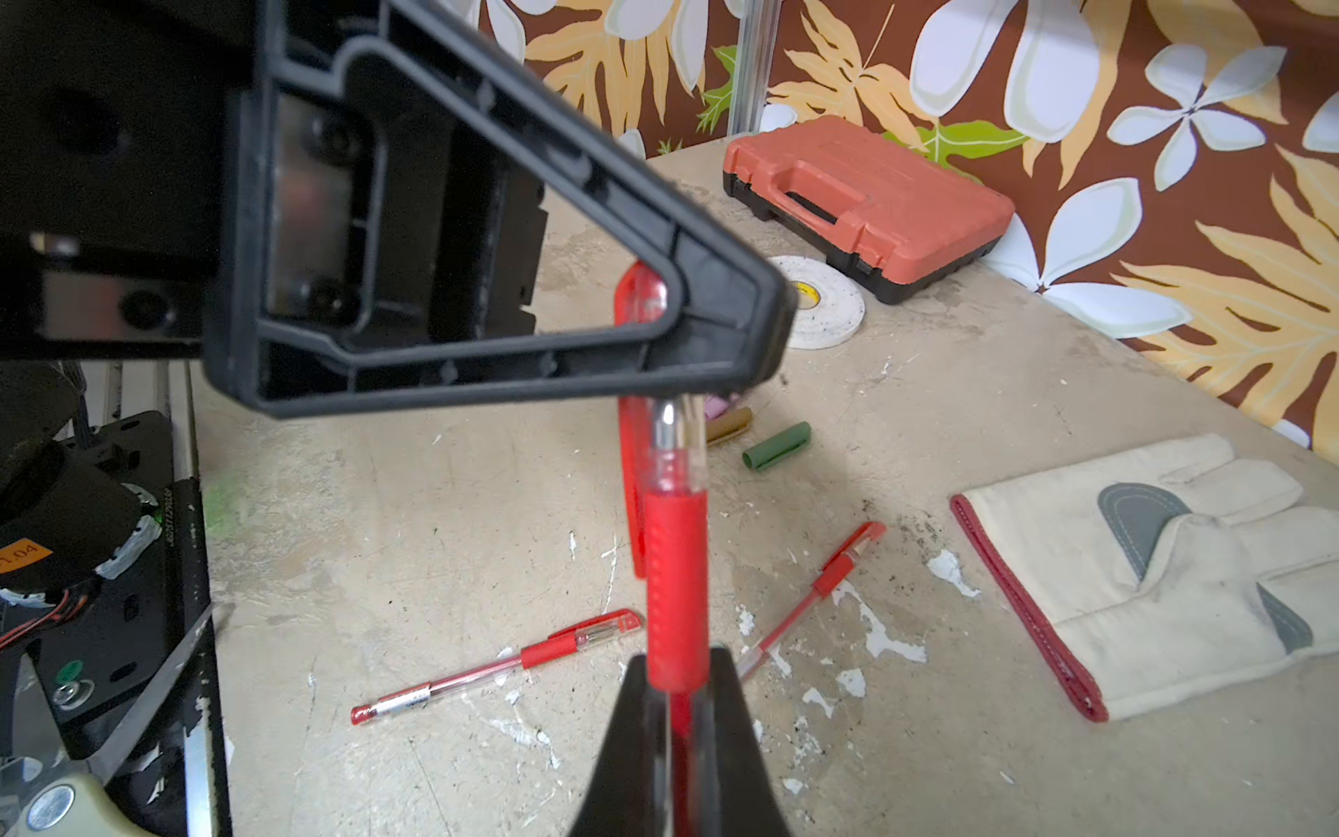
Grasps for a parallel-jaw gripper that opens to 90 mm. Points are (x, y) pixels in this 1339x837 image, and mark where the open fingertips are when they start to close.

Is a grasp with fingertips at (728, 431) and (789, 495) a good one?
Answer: No

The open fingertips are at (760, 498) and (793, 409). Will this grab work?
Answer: No

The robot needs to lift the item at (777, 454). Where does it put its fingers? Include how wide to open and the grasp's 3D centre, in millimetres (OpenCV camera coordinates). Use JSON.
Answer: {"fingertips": [[737, 466], [815, 433]], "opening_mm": 68, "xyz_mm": [80, 24, 344]}

